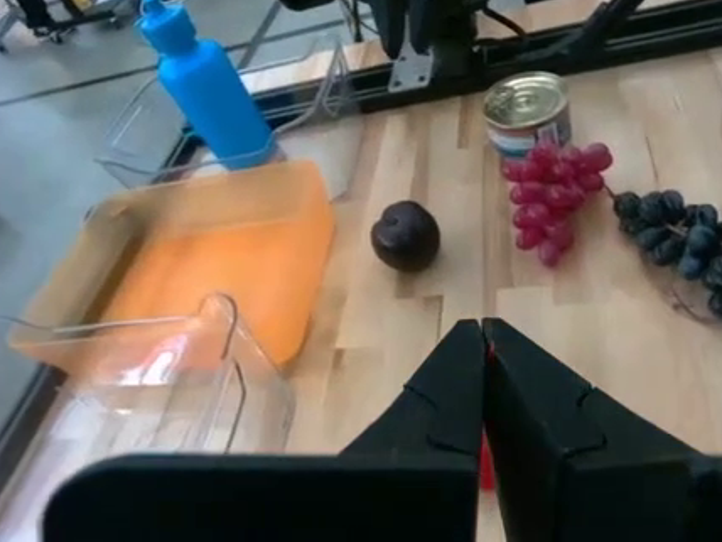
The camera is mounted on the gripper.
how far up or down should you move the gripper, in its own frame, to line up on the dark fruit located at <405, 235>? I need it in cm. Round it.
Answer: down 9
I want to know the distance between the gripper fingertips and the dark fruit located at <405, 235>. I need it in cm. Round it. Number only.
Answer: 34
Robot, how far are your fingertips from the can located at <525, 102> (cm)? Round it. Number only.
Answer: 45
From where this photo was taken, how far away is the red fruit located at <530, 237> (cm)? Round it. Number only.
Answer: 43
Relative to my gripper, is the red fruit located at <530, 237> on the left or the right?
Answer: right
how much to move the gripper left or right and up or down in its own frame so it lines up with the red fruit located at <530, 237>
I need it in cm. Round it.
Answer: right 7, down 9
